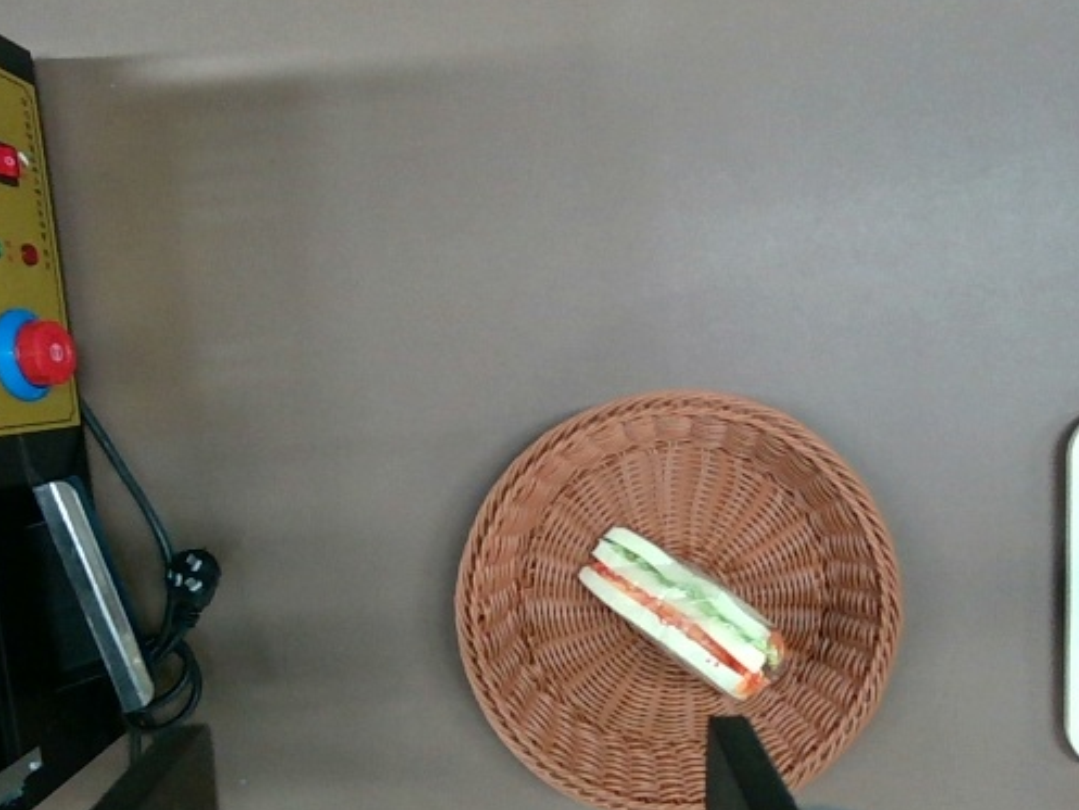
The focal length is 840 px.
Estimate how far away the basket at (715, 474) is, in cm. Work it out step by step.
Real size ~ 29.3 cm
Opposite edges: (467, 673), (887, 533)
Size in pixels = sqrt((887 - 467)**2 + (673 - 533)**2) = 443 px
Depth = focal length * real size / size in pixels = 840 * 29.3 / 443 = 55.6 cm
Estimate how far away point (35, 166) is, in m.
0.558
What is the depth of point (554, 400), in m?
0.596
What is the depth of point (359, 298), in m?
0.591
